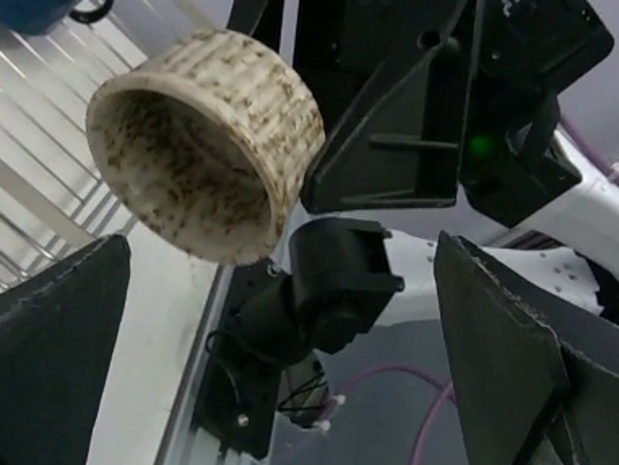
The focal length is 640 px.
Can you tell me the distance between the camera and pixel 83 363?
132mm

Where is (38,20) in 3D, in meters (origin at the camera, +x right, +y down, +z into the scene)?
(-0.216, -0.168, 0.488)

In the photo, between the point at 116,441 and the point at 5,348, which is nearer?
the point at 5,348

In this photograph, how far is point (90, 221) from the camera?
0.491 metres

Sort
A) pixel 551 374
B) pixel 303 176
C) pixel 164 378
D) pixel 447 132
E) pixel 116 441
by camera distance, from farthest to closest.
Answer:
pixel 164 378 > pixel 116 441 > pixel 447 132 > pixel 303 176 > pixel 551 374

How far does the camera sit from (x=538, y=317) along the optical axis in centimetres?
9.4

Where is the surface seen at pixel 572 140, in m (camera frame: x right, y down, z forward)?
(0.178, -0.062, 0.423)

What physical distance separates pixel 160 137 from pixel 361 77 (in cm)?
9.3

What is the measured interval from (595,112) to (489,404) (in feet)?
2.301

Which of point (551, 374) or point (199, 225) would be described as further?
point (199, 225)

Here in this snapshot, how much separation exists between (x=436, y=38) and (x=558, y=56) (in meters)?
0.113

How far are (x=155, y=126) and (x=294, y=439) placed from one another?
15.68 inches

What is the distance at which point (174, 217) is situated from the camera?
22.1cm

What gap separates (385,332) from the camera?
76.8cm

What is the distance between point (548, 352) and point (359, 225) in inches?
16.16

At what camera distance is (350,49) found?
26.6 cm

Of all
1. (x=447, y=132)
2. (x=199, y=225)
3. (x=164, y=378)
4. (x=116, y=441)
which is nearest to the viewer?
(x=199, y=225)

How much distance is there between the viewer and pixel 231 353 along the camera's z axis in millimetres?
521

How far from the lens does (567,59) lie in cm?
31.3

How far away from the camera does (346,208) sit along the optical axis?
0.712 feet

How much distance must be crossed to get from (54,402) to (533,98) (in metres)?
0.290

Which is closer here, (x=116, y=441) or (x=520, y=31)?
(x=520, y=31)

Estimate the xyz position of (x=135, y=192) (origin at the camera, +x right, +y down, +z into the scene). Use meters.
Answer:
(-0.059, -0.014, 0.215)
